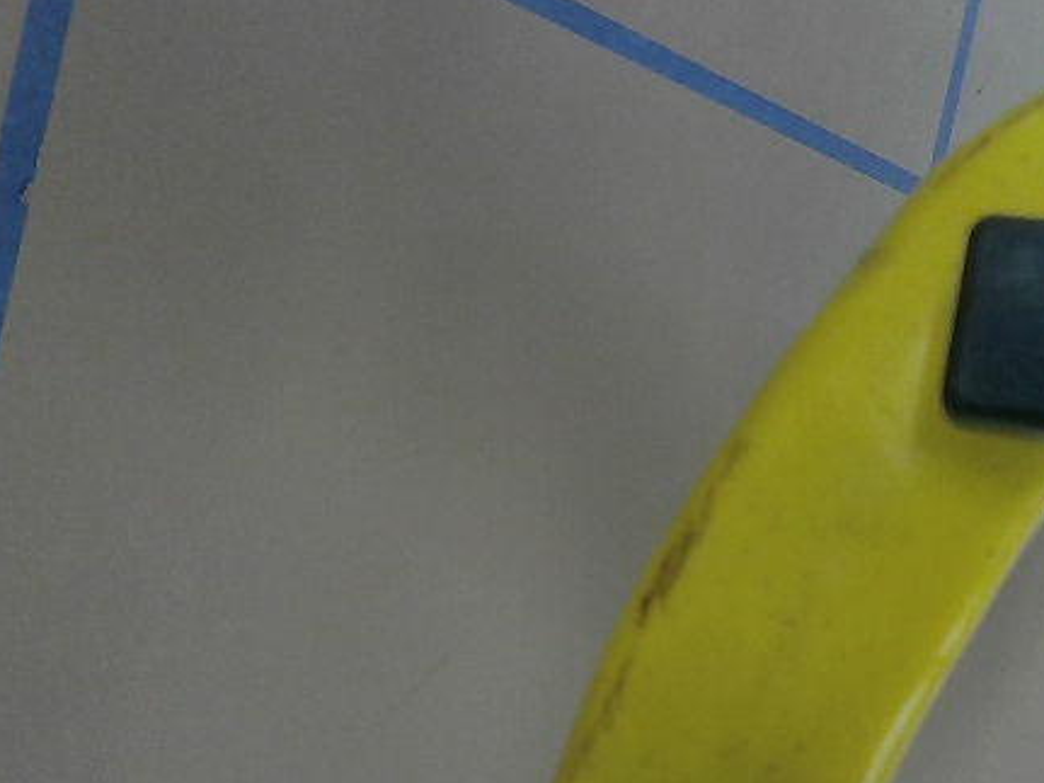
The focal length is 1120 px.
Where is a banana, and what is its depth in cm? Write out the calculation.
Location: (834, 561)
Edge pixels: (723, 450), (995, 594)
Size in the image = √((995 - 723)² + (594 - 450)²) = 308 px
Actual size ≈ 3.2 cm
Distance = focal length · actual size / size in the image = 1120 · 3.2 / 308 = 11.6 cm
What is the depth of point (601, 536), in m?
0.433
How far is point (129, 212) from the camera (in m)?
0.297
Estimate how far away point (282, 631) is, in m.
0.348
